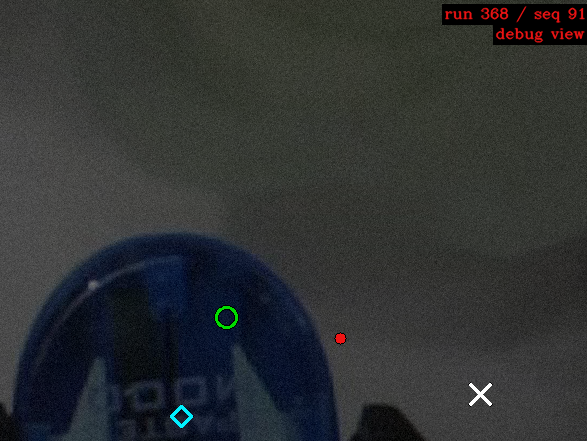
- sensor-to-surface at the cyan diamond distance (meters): 0.11
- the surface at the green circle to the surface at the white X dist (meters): 0.15
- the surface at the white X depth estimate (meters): 0.25
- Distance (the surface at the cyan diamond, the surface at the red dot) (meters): 0.14
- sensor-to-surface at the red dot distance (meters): 0.25
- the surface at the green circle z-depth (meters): 0.12
